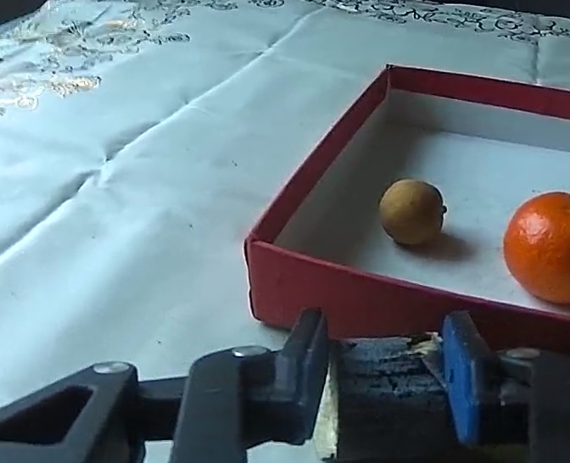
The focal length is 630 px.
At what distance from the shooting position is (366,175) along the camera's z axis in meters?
0.299

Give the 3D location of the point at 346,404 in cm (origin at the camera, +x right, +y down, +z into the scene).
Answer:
(1.2, 3.6, 12.7)

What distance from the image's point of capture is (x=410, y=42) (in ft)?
1.559

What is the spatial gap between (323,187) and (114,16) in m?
0.385

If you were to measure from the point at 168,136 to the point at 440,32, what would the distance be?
0.902 ft

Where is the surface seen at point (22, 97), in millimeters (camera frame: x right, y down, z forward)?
(-179, -85, 394)

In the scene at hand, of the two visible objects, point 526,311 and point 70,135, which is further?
point 70,135

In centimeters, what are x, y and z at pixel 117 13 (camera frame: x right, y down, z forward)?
(-16.4, -20.1, 55.9)

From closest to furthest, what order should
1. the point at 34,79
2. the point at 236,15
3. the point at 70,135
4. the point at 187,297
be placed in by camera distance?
the point at 187,297 < the point at 70,135 < the point at 34,79 < the point at 236,15

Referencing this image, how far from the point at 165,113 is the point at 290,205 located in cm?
16.4

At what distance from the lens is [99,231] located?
0.869 feet

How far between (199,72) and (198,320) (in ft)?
0.834

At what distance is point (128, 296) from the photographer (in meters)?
0.231

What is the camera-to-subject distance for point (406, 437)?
0.421ft

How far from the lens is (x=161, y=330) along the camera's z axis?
0.707 ft

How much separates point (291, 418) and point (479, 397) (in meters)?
0.030

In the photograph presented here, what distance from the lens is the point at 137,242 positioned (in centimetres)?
26.0

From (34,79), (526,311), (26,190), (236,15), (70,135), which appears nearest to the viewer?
(526,311)

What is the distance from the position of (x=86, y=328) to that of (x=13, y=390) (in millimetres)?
37

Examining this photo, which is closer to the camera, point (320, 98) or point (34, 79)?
point (320, 98)

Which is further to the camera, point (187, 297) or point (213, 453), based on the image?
point (187, 297)

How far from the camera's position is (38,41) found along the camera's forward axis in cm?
50.8

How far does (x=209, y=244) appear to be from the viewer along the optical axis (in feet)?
0.848
